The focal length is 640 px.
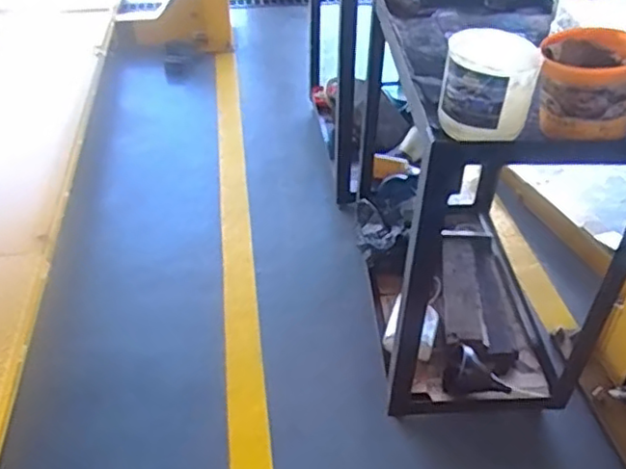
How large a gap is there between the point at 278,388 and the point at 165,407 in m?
0.32

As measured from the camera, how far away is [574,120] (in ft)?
3.82

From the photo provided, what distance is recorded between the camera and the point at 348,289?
2.02 metres

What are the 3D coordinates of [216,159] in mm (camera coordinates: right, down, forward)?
(-418, -326, 2794)

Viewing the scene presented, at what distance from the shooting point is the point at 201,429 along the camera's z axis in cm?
173.1

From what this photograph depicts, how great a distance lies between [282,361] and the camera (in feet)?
6.16

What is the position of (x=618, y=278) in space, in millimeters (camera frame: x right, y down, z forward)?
(644, 94, 1335)

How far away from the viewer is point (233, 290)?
2150 mm

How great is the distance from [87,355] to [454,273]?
3.704 feet

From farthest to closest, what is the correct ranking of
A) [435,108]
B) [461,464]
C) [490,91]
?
[461,464], [435,108], [490,91]

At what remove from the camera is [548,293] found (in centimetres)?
220.0

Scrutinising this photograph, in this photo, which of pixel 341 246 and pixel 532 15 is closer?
pixel 532 15

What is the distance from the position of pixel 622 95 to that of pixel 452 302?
2.867 feet

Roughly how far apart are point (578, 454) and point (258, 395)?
0.85 m

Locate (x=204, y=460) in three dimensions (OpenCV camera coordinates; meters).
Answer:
(-0.282, 0.587, 1.664)

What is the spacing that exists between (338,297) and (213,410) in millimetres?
522

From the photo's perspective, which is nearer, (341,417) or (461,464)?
(461,464)

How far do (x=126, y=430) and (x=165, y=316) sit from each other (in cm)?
38.4

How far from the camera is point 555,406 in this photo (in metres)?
1.66

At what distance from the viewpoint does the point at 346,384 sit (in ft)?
5.70

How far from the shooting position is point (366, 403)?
1.67 m

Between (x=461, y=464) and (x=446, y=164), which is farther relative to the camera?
(x=461, y=464)

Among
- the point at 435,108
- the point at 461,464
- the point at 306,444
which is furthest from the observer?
the point at 306,444
